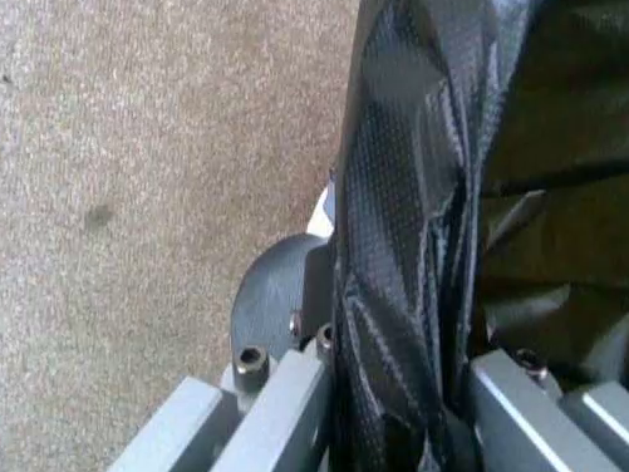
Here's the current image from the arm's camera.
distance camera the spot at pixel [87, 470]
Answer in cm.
27.3 cm
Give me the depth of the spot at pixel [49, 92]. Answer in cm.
28.0 cm
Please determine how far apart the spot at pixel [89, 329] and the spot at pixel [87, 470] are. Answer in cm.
7.0 cm
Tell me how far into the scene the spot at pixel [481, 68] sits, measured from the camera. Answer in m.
0.077 m
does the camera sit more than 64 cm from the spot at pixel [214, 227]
nope
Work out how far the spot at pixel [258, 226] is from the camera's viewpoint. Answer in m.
0.313 m
